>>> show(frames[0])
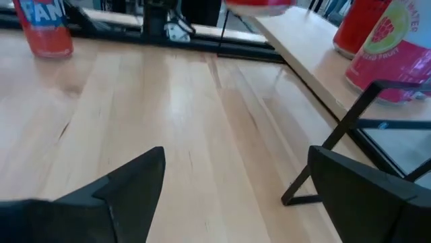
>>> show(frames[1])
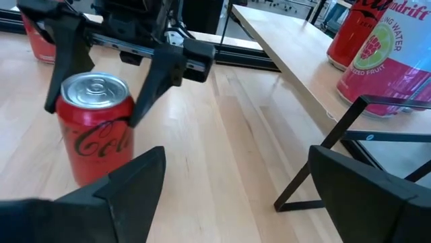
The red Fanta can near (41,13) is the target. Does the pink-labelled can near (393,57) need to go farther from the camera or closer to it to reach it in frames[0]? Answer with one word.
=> farther
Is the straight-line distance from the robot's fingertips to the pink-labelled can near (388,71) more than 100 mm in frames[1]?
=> yes
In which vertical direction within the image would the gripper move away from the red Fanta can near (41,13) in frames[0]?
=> down
